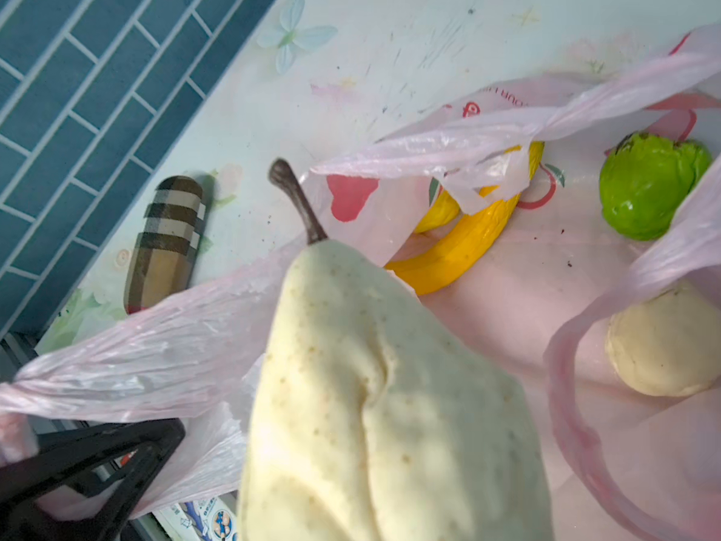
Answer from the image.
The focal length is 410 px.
Looking through the camera, the green fruit at (648, 182) is about 0.27m away.
The depth of the beige pear at (390, 431) is 0.07m.
Measured in 3D, the distance from the green fruit at (648, 182) to the yellow banana at (466, 236) is 0.13m.
The scene depth at the spot at (549, 181) is 0.36m.
The z-distance from the camera to the yellow banana at (466, 236) is 0.33m.
Looking at the spot at (1, 133) and the spot at (43, 409), the camera sits closer to the spot at (43, 409).
When the spot at (623, 13) and the spot at (659, 182) are compared by camera distance, the farther is the spot at (623, 13).
